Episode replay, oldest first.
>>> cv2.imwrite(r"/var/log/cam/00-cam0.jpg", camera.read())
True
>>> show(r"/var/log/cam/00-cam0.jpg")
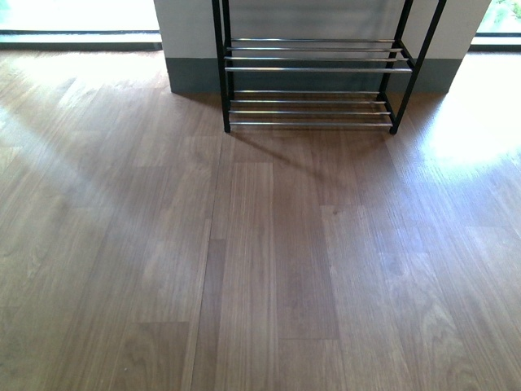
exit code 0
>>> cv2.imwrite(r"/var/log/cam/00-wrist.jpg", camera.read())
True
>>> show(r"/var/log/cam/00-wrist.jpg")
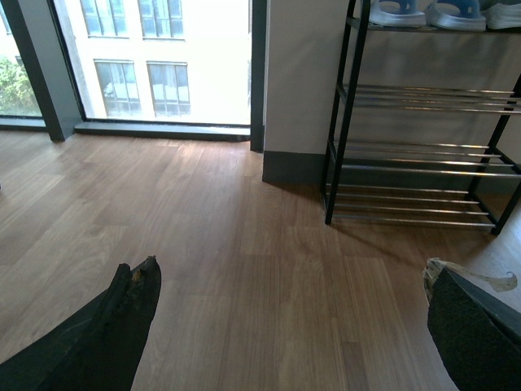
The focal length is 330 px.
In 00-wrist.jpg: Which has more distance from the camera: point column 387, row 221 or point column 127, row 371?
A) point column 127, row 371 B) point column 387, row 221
B

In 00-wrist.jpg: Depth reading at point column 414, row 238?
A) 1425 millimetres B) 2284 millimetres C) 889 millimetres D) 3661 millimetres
C

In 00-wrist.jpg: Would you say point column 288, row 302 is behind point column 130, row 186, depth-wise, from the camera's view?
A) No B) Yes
A

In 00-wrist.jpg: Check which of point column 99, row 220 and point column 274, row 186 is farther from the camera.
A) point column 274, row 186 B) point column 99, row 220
A

